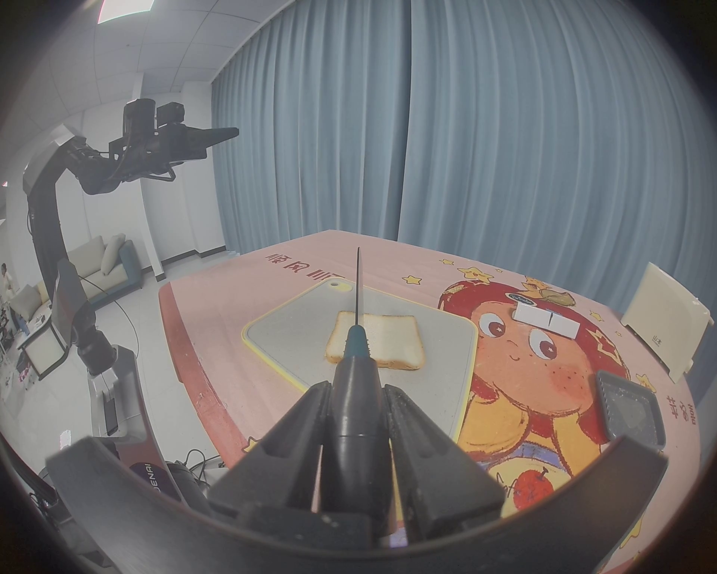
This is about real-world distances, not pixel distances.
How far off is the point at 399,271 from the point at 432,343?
20.5 centimetres

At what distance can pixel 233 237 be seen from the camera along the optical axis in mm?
2470

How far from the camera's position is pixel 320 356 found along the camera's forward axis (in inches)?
7.68

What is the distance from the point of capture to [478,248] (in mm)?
852

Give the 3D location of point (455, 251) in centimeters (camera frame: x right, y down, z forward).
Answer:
(52.7, -19.1, 97.9)

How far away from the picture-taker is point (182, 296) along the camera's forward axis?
0.940ft

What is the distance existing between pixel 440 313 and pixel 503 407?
0.147 metres

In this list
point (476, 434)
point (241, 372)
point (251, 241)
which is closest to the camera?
point (476, 434)

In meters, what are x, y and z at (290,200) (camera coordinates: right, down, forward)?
(-0.570, -0.734, 1.516)

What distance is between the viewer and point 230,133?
0.186 metres

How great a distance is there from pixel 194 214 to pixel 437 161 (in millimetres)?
3311

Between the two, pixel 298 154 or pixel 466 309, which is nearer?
pixel 466 309

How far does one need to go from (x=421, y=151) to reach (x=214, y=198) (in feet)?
10.141

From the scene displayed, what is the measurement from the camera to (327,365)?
18.4 centimetres

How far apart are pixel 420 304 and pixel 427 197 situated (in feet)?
2.788

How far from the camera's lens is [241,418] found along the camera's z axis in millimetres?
129

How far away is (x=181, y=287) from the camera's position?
0.314 meters

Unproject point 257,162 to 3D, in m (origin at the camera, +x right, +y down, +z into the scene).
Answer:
(-0.977, -1.215, 1.568)

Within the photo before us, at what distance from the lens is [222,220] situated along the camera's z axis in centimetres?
255.0

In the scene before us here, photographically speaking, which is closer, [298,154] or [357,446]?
[357,446]

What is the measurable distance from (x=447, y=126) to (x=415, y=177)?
0.997ft

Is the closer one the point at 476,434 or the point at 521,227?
the point at 476,434

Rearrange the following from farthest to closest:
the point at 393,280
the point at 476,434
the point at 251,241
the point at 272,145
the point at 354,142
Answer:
1. the point at 251,241
2. the point at 272,145
3. the point at 354,142
4. the point at 393,280
5. the point at 476,434
